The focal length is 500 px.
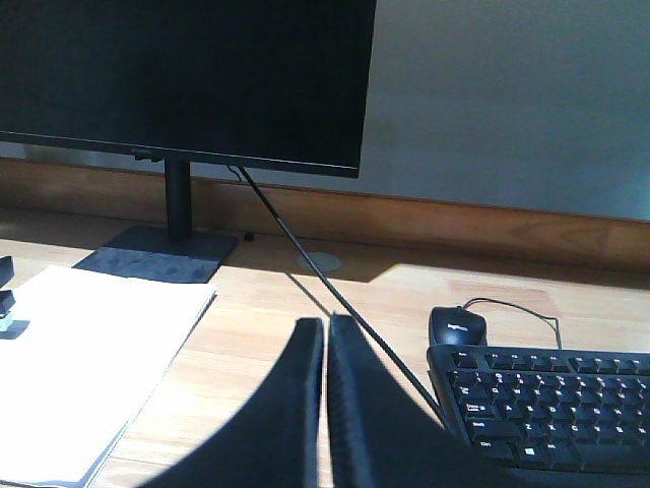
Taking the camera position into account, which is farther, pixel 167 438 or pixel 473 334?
pixel 473 334

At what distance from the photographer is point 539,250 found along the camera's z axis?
798 millimetres

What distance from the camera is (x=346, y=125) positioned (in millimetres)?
589

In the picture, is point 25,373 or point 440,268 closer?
point 25,373

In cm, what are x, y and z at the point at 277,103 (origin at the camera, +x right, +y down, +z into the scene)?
(-5.8, -14.9, 59.2)

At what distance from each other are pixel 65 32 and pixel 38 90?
82 millimetres

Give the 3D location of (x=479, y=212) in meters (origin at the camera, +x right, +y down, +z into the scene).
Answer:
(0.237, -0.026, 0.787)

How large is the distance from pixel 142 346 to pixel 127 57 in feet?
1.102

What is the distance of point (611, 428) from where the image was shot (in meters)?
0.413

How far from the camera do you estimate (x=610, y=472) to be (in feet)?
1.245

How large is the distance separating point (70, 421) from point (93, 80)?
400mm

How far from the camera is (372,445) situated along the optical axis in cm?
6.8

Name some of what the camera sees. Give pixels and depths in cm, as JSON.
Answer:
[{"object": "paper", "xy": [92, 356], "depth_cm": 48.4}, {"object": "desk", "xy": [265, 337], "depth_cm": 55.1}]

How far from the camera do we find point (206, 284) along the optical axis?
0.636 m

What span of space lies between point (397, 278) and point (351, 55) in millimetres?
311

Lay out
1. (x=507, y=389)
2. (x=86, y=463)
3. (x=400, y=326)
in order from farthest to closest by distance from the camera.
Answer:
1. (x=400, y=326)
2. (x=507, y=389)
3. (x=86, y=463)

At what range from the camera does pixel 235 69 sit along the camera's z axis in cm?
58.6

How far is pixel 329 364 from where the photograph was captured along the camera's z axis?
103 mm
